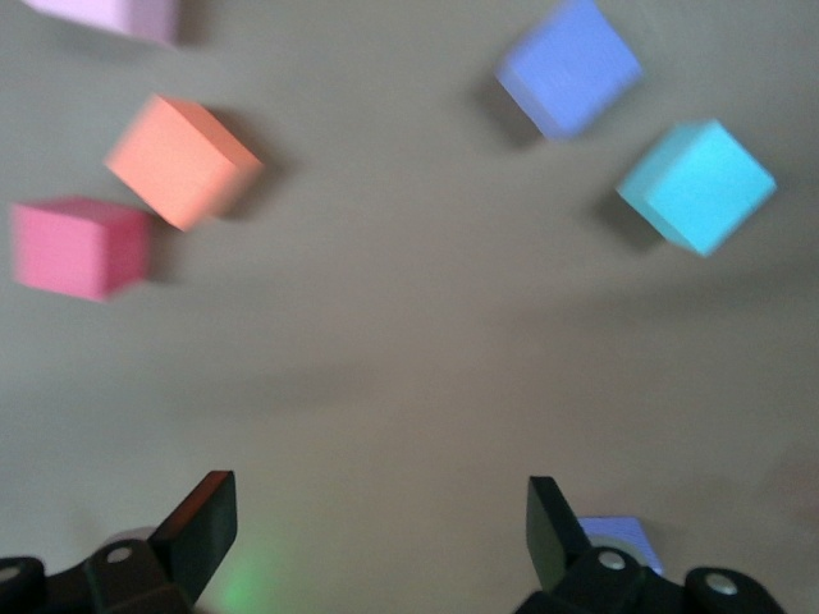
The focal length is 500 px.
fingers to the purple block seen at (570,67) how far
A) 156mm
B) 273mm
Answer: B
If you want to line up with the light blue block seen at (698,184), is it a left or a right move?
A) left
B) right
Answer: B
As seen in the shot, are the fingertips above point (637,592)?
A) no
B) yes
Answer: B
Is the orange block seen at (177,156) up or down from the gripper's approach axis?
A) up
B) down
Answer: A
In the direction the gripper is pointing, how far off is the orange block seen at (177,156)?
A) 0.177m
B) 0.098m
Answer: A
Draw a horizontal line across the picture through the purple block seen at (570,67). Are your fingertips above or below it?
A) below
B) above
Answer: A
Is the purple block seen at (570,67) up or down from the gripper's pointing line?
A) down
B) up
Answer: B
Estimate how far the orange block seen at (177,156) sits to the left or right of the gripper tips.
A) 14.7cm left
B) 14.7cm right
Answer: A
